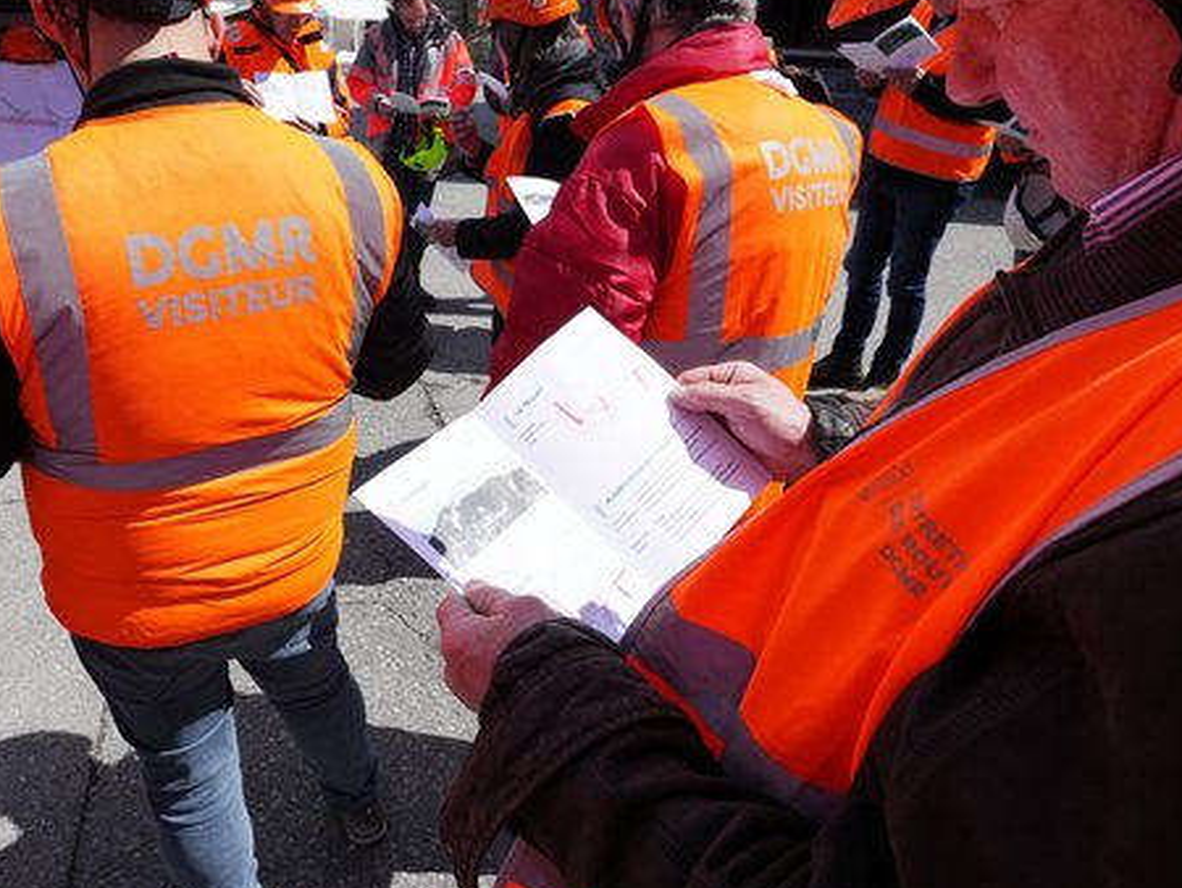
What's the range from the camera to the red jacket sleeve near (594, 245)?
about 1587 mm
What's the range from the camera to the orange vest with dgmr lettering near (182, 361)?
about 1212 mm
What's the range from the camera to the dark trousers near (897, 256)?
about 3440 mm
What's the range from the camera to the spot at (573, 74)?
about 2436 mm
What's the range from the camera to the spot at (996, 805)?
about 532 mm
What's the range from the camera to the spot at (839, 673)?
about 664 mm
